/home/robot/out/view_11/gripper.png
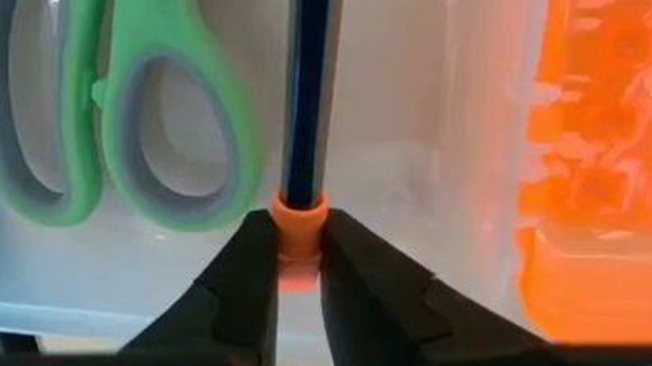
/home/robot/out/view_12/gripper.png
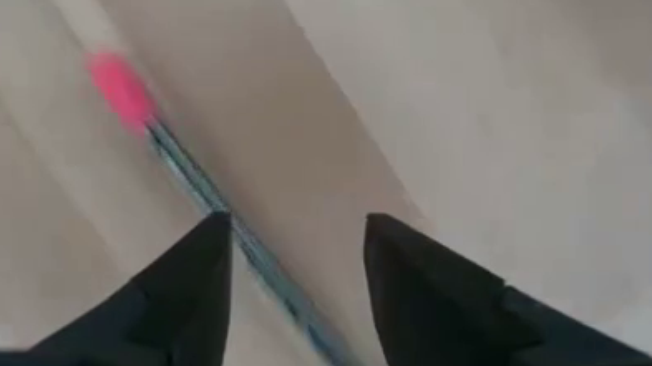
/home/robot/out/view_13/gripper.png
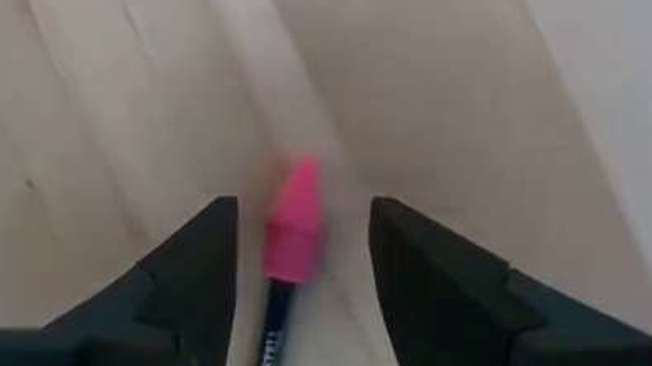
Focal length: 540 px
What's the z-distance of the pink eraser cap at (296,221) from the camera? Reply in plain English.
From the viewpoint of this photo, the pink eraser cap at (296,221) is 11.3 centimetres away.
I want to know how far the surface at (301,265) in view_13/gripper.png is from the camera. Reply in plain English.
The z-distance from the camera to the surface at (301,265) in view_13/gripper.png is 11.3 centimetres.
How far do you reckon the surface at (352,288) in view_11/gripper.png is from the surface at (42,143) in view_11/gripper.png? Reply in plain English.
From the surface at (352,288) in view_11/gripper.png to the surface at (42,143) in view_11/gripper.png it is 9.3 centimetres.
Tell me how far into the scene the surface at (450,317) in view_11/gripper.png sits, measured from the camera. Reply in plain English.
Measured from the camera, the surface at (450,317) in view_11/gripper.png is 6.8 centimetres away.
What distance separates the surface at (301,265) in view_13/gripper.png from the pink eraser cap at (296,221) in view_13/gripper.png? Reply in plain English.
A straight line from the surface at (301,265) in view_13/gripper.png to the pink eraser cap at (296,221) in view_13/gripper.png would be 0.9 centimetres long.
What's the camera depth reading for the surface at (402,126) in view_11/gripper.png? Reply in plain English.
Relative to the camera, the surface at (402,126) in view_11/gripper.png sits at a depth of 12.7 centimetres.
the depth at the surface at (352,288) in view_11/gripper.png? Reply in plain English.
The distance from the camera to the surface at (352,288) in view_11/gripper.png is 8.4 centimetres.
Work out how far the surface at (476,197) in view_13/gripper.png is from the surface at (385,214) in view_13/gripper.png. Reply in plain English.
The Euclidean distance from the surface at (476,197) in view_13/gripper.png to the surface at (385,214) in view_13/gripper.png measures 3.0 centimetres.
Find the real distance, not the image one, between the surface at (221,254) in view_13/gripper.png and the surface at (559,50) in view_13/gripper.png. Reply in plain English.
A straight line from the surface at (221,254) in view_13/gripper.png to the surface at (559,50) in view_13/gripper.png would be 8.5 centimetres long.
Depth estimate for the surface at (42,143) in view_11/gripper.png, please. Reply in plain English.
The surface at (42,143) in view_11/gripper.png sits 13.0 centimetres from the camera.
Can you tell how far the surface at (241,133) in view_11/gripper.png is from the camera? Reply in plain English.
The estimated depth of the surface at (241,133) in view_11/gripper.png from the camera is 11.8 centimetres.
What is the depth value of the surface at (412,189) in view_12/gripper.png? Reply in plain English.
The image puts the surface at (412,189) in view_12/gripper.png at a depth of 17.9 centimetres.
